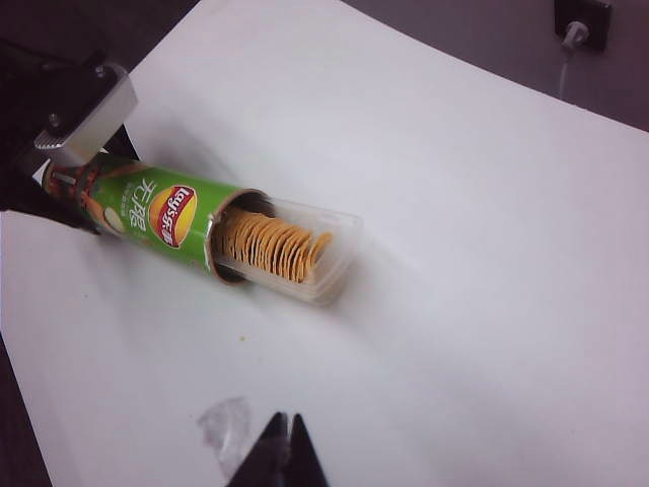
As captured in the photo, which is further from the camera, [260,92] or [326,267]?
[260,92]

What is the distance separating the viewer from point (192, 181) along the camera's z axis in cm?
32.5

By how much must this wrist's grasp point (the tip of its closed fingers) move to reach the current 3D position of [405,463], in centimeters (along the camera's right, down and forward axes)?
(5.1, 8.7, 16.5)

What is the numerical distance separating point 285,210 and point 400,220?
8.3cm

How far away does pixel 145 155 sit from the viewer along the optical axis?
0.469 meters

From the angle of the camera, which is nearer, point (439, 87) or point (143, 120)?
point (439, 87)

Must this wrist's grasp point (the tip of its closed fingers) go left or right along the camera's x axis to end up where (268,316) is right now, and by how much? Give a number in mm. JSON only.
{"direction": "left", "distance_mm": 36}

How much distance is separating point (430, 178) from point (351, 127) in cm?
8.8

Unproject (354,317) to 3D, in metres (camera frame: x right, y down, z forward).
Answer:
(0.016, 0.050, 0.310)

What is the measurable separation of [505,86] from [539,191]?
9.2 cm

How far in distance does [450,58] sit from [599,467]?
29.8 centimetres

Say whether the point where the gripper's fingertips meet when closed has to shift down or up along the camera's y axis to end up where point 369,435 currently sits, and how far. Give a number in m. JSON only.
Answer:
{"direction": "down", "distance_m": 0.077}

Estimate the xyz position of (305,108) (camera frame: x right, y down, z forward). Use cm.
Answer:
(-2.2, -11.9, 41.1)

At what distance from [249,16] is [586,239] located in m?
0.410

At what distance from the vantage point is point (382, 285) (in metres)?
0.311

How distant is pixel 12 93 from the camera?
0.991 feet

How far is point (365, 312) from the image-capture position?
0.308m

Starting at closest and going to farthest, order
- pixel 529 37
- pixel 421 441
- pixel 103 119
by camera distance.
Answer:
pixel 421 441
pixel 103 119
pixel 529 37

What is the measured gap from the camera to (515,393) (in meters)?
0.255

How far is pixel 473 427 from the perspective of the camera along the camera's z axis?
0.256 m

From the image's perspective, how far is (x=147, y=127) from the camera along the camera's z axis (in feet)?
1.598

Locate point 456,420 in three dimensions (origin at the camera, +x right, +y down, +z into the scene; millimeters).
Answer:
(71, 100, 260)

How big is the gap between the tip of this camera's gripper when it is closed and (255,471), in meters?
0.017

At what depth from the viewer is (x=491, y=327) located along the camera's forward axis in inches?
10.79

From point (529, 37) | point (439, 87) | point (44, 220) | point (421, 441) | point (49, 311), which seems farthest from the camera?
point (529, 37)

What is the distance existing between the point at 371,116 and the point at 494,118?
0.097m
